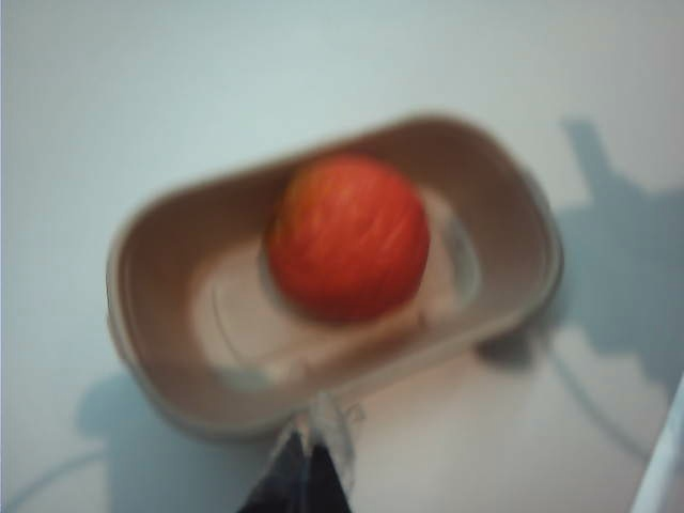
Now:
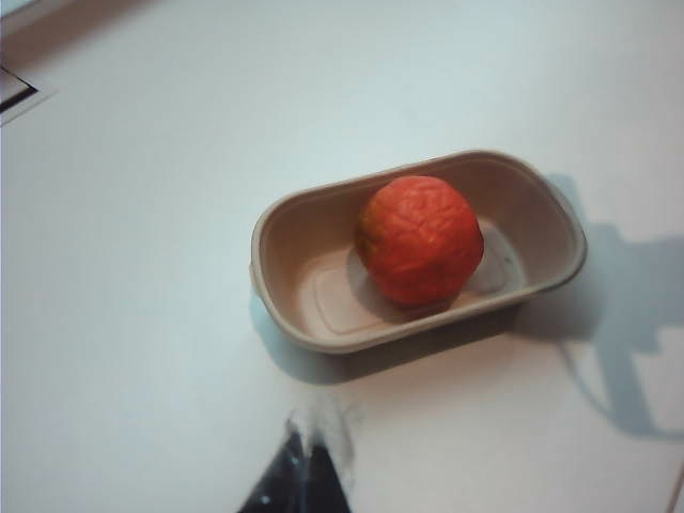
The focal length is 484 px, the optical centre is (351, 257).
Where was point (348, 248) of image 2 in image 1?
[258, 243]
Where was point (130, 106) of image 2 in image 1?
out of view
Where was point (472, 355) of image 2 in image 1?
[414, 382]
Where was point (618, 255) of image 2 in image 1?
[588, 237]
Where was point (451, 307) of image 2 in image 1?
[390, 320]
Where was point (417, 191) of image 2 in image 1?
[347, 205]
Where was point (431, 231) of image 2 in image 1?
[366, 266]
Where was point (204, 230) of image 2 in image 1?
[51, 212]
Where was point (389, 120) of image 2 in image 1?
[310, 26]
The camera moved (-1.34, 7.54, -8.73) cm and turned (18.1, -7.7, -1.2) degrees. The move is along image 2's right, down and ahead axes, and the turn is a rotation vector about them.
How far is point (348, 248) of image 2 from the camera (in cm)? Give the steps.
In image 1: (258, 243)
Lens distortion: small
Without the rotation = (258, 243) rotated by (-18.1, 7.7, 1.2) degrees = (321, 398)
Shift in y = 398 − 248 = 150 px
Pixels from centre = 398 − 257 = 141 px
Depth = (focal length × move down − pixels from centre × move ahead) / shift = (484 × 7.54 − 141 × (-8.73)) / 150 = (3649.36 − (-1230.93)) / 150 = 4880.29 / 150 = 32.5 cm
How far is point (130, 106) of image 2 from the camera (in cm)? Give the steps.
In image 1: out of view, so can't triangulate
Estimated depth ≈ 42.7 cm
